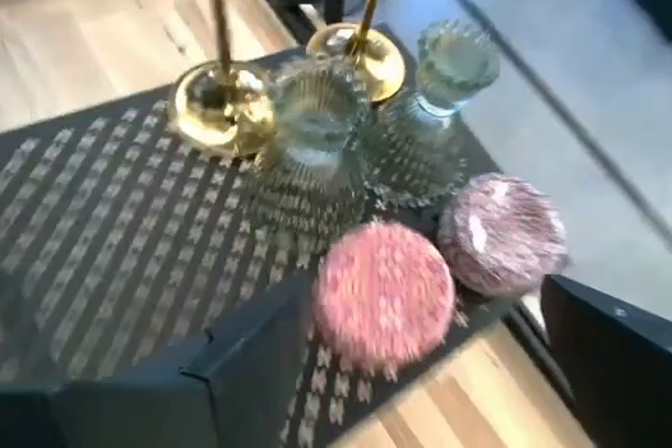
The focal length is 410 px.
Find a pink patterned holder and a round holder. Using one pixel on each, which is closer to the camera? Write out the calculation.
Pink patterned holder: at (383, 289), depth: about 17.8 cm
Round holder: at (222, 114), depth: about 22.7 cm
Comparison: 17.8 < 22.7
Answer: pink patterned holder
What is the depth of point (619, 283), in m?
1.46
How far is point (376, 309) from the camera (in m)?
0.17
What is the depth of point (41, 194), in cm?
19.7
